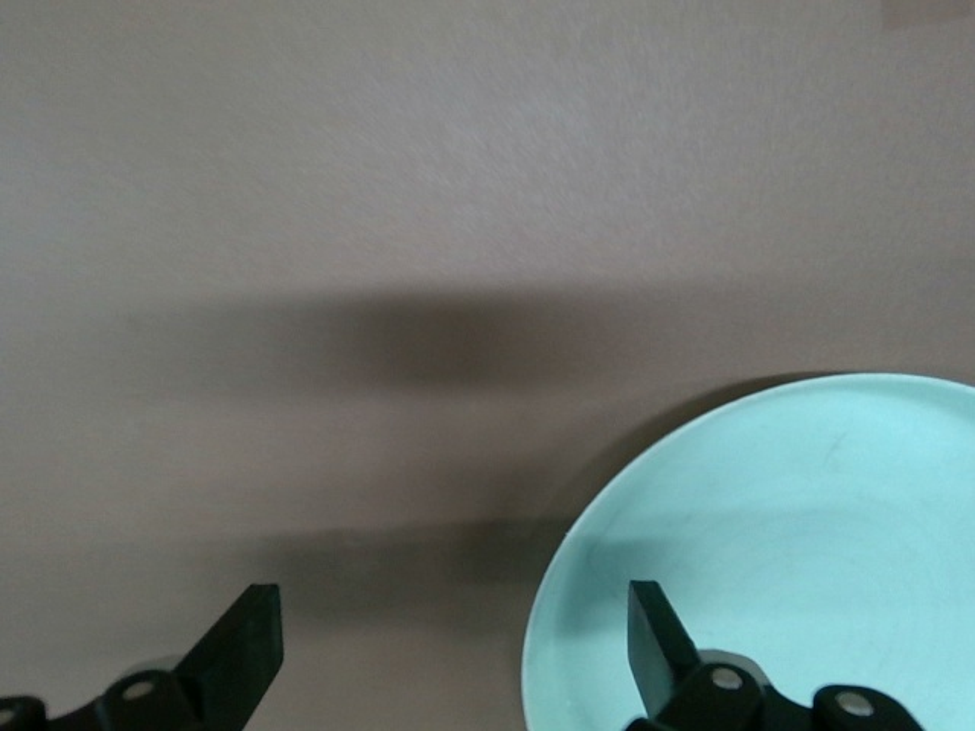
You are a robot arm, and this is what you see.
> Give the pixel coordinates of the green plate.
(792, 550)
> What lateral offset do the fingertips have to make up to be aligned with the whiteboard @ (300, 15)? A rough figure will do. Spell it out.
whiteboard not found
